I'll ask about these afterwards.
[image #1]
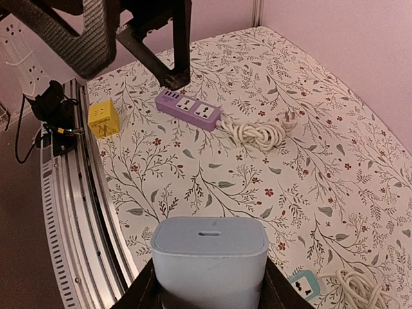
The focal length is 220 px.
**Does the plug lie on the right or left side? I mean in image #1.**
Right

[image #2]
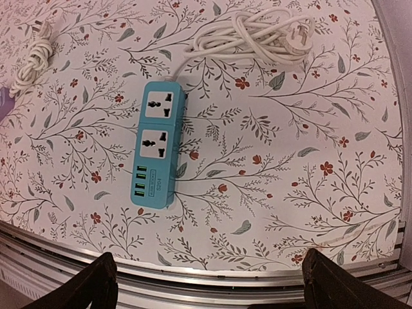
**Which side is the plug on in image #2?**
Right

